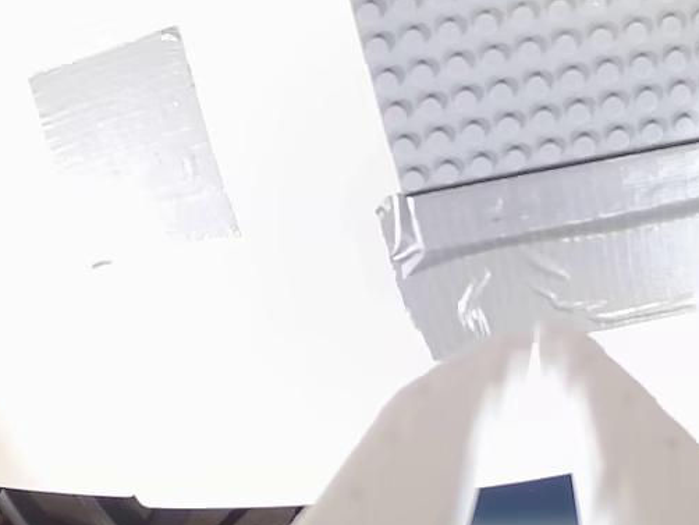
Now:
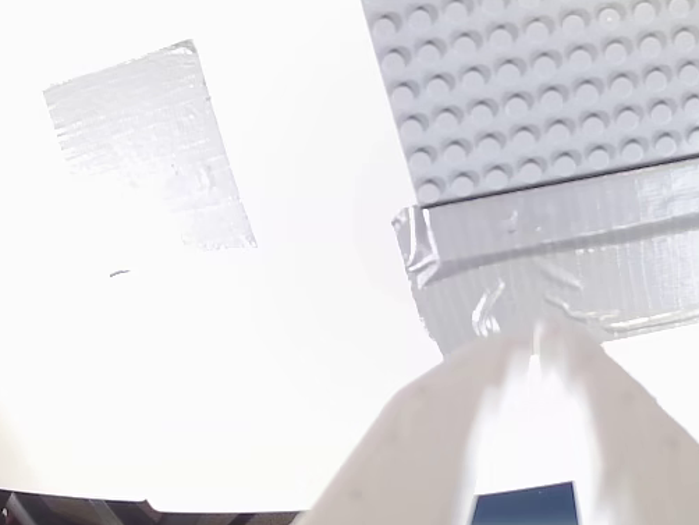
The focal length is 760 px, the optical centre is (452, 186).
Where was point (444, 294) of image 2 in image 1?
[430, 284]
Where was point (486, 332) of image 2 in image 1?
[472, 323]
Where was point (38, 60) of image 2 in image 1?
[23, 48]
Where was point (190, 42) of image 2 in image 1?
[175, 28]
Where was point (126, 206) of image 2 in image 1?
[109, 195]
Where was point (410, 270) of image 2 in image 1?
[394, 260]
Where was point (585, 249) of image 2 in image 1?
[571, 238]
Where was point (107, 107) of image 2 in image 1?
[92, 95]
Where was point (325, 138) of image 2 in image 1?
[309, 125]
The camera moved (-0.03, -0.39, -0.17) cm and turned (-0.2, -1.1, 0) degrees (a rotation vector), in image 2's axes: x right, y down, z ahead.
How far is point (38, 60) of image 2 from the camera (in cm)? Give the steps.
Same point in image 1: (23, 48)
Lens distortion: too large to triangulate
Depth by eye ≈ 18.1 cm
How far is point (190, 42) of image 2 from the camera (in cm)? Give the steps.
Same point in image 1: (175, 28)
Lens distortion: too large to triangulate
Depth by eye ≈ 17.8 cm
